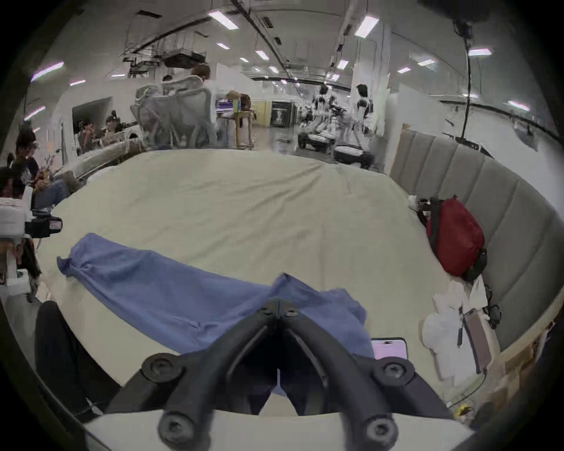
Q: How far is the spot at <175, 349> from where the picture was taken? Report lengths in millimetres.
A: 155 millimetres
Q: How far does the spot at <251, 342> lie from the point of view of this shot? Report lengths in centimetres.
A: 5.9 centimetres
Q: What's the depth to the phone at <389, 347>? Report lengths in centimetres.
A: 17.5 centimetres
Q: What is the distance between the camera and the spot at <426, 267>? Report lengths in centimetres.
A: 31.9 centimetres
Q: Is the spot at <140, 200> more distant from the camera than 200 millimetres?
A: yes
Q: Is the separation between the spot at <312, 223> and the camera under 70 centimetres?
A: yes
